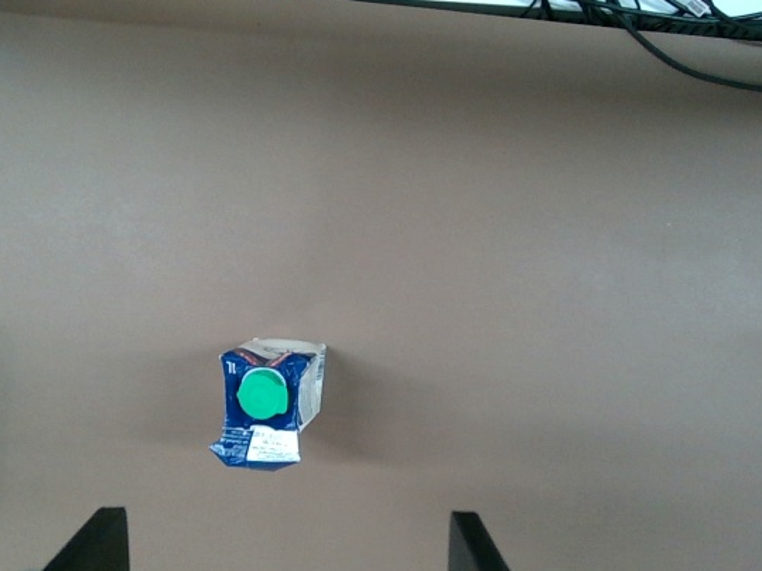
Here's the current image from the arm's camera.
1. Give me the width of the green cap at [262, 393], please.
3.4 centimetres
